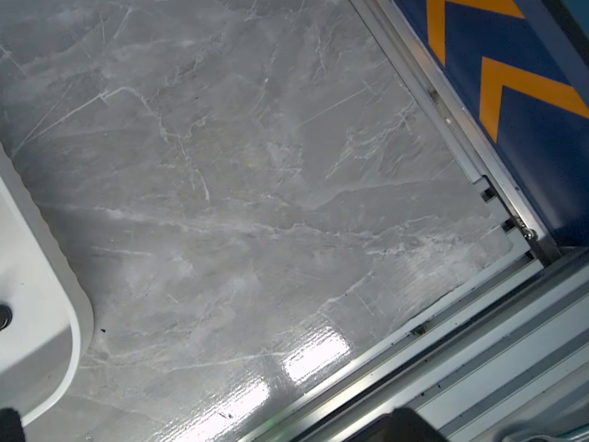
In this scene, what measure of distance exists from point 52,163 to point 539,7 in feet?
1.244

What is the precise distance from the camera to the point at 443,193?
0.349 metres

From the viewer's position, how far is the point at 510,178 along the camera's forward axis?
413mm

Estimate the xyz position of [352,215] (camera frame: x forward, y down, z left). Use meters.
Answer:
(0.334, -0.004, -0.043)

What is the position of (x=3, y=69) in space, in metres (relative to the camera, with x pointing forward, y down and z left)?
(0.278, -0.127, 0.255)

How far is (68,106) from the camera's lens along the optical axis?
0.948ft

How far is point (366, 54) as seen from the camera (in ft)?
1.121

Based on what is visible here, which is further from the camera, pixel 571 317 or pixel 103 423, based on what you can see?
pixel 571 317

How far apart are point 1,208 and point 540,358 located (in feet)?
1.506

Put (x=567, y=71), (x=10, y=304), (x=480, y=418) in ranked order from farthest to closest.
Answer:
(x=480, y=418) → (x=567, y=71) → (x=10, y=304)

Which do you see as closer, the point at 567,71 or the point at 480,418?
the point at 567,71

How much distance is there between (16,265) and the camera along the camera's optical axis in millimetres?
273

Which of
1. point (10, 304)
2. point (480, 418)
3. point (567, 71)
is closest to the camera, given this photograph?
point (10, 304)

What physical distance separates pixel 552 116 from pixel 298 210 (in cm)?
20.2

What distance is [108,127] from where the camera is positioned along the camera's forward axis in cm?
29.5

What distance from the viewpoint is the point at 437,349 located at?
353mm

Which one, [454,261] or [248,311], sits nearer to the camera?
[248,311]

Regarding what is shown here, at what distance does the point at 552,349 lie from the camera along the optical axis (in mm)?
362

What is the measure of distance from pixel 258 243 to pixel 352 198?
87 millimetres

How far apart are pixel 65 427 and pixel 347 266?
267mm

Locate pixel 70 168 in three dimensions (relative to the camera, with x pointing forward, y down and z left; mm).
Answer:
(288, -42, 193)

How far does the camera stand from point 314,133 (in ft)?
1.084

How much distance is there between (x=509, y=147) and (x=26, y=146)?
17.05 inches
